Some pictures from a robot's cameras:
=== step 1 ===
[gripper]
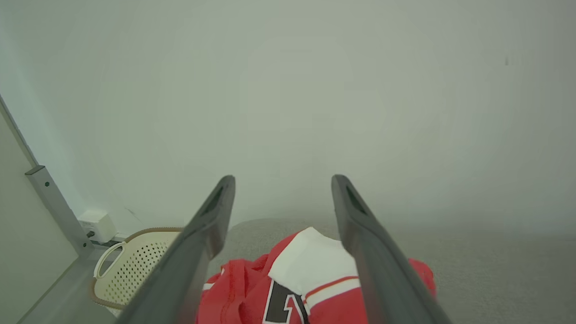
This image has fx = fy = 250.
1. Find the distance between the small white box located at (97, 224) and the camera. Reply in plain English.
About 64.1 cm from the camera.
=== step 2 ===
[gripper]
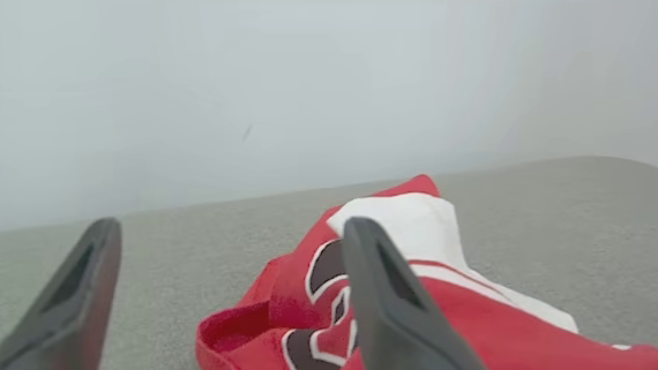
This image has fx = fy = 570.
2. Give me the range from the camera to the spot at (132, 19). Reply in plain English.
Estimated at 47.8 cm.
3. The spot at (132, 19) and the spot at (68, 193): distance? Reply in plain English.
Straight line: 17.6 cm.
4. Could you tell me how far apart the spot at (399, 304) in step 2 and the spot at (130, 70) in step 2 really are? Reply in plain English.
Roughly 46.9 cm.
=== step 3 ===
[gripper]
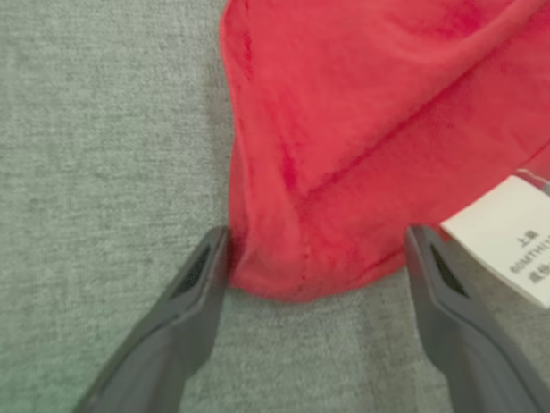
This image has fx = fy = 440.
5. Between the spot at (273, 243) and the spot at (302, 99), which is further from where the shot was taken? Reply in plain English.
the spot at (302, 99)
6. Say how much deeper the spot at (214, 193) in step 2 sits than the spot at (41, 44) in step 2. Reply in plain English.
Roughly 15.2 cm farther from the camera.
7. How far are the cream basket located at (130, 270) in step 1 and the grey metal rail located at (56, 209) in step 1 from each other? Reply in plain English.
About 26.5 cm.
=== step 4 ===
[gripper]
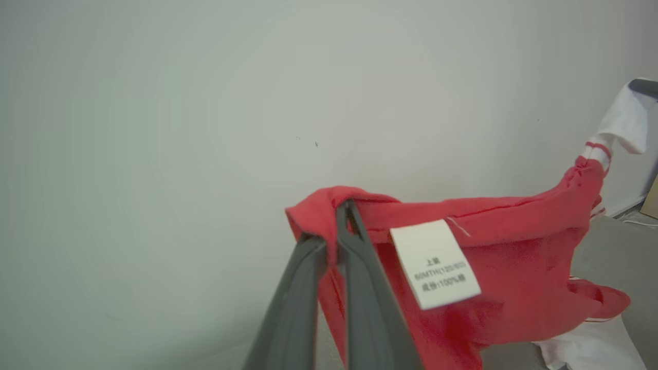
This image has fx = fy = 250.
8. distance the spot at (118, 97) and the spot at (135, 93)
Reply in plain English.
roughly 2.0 cm
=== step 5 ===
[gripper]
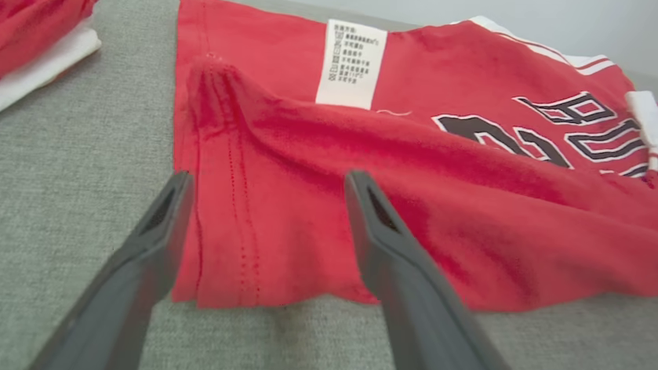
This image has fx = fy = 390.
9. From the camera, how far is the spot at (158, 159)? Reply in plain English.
14.5 cm, roughly.
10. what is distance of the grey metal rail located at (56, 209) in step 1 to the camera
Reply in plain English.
The camera is 61.4 cm from the grey metal rail located at (56, 209) in step 1.
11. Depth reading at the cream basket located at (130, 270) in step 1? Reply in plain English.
Depth: 61.4 cm.
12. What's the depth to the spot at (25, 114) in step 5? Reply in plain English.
The spot at (25, 114) in step 5 sits about 13.6 cm away.
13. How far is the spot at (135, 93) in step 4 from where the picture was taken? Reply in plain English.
The camera is 30.6 cm from the spot at (135, 93) in step 4.
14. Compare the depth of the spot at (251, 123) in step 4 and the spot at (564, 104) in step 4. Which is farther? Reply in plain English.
That's the spot at (564, 104) in step 4.
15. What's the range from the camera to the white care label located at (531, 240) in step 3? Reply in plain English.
The camera is 9.3 cm from the white care label located at (531, 240) in step 3.
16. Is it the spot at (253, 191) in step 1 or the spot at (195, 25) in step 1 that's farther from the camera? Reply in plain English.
That would be the spot at (253, 191) in step 1.
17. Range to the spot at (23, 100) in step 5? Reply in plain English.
Approximately 14.0 cm.
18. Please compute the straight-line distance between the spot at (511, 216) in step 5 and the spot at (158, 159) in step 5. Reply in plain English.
Roughly 13.5 cm.
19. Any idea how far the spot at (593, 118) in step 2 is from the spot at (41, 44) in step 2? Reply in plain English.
Looks like 73.7 cm.
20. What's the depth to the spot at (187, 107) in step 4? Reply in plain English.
Maybe 33.0 cm.
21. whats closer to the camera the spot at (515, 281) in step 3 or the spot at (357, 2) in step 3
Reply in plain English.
The spot at (515, 281) in step 3 is nearer the lens.
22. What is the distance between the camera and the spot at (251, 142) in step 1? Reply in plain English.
Roughly 47.9 cm.
